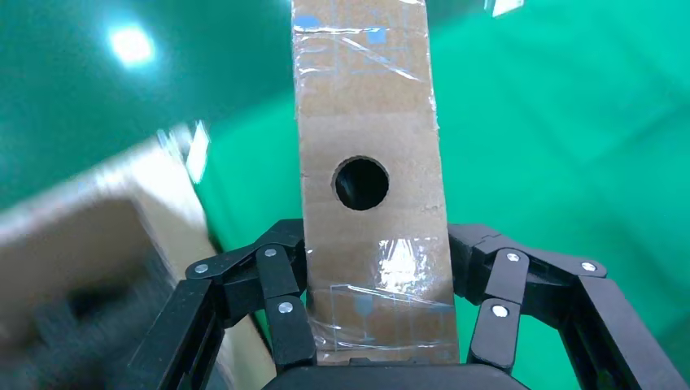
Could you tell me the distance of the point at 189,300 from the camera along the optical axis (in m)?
0.100

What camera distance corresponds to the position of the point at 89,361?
419 mm

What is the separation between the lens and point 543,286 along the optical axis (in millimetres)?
109

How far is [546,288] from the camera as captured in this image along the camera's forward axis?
0.109 meters

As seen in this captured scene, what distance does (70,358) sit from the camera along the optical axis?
1.366 ft

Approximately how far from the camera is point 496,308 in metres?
0.091

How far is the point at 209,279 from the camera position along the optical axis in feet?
0.354

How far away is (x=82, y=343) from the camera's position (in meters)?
0.421

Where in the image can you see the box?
(370, 121)
